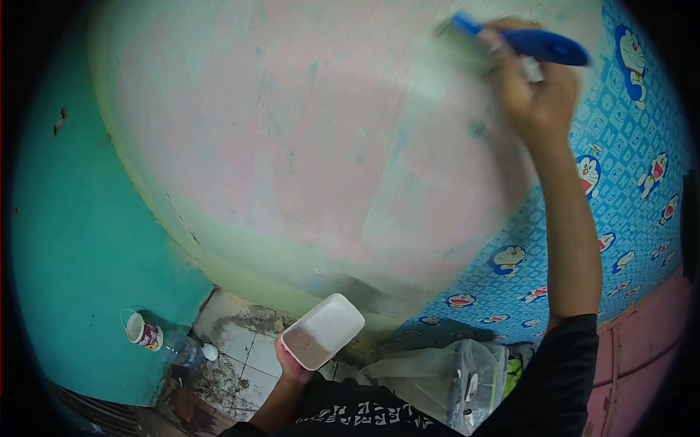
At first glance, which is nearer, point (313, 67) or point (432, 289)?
point (313, 67)

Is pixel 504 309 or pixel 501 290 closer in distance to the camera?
pixel 501 290

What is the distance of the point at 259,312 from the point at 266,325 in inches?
4.22

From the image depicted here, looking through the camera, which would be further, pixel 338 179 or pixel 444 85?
pixel 338 179

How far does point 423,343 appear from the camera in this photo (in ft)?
3.927

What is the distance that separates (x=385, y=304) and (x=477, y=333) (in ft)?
1.630

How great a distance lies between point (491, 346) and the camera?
612mm

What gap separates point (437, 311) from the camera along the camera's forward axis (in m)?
0.734

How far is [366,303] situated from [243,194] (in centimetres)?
58.3

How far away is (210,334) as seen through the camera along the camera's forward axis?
1.258 meters

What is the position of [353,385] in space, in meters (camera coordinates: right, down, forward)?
(-0.009, 1.079, 1.244)

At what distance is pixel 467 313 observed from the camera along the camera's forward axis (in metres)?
0.687

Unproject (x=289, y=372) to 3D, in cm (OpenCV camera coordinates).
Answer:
(-14.7, 32.8, 41.1)

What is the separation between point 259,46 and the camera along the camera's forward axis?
0.705ft

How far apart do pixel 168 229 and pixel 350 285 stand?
40.26 inches

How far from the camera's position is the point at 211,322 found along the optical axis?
1.317m

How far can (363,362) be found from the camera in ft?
4.219

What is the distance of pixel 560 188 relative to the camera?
136mm

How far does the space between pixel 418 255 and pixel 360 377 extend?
117.8 centimetres

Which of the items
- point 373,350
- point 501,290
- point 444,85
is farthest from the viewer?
point 373,350

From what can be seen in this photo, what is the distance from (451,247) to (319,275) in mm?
435

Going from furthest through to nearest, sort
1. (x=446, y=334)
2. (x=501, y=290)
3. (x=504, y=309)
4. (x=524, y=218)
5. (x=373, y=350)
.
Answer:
(x=373, y=350)
(x=446, y=334)
(x=504, y=309)
(x=501, y=290)
(x=524, y=218)

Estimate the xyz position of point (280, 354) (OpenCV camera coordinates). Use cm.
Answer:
(-16.8, 28.5, 42.3)
